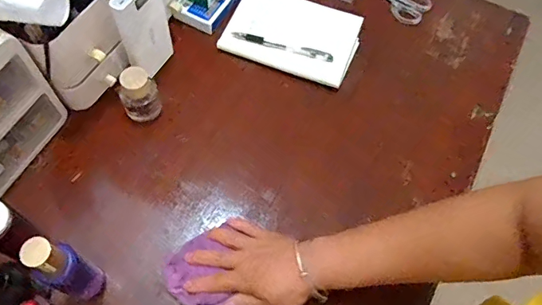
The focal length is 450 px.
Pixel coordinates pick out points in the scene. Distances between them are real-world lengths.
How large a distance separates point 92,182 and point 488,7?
26.76 inches

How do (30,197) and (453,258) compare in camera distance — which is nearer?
(453,258)

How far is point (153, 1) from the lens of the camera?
0.590m

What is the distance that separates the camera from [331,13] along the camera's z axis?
733 mm

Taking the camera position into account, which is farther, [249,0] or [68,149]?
[249,0]

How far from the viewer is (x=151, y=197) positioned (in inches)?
23.58

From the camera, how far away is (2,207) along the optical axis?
43.2 centimetres

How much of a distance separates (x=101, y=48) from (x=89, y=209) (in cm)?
21.7

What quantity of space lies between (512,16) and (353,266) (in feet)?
1.750

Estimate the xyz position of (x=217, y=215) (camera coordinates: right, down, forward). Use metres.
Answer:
(-0.072, 0.082, 0.585)

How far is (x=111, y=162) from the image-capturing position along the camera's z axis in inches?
24.02

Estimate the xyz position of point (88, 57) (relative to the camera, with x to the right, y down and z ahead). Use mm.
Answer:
(-245, -127, 584)

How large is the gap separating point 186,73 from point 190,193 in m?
0.191

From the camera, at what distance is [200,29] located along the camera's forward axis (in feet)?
2.295

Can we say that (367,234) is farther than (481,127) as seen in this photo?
No

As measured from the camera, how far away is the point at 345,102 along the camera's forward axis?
674 mm

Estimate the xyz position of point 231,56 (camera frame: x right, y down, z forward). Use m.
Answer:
(-0.063, -0.149, 0.688)

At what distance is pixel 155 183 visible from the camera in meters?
0.607

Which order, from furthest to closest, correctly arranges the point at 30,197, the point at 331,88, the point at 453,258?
the point at 331,88
the point at 30,197
the point at 453,258

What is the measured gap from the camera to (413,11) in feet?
2.438

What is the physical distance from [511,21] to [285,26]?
0.366 m

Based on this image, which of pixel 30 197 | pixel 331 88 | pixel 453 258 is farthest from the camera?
pixel 331 88

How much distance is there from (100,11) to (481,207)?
0.484 metres
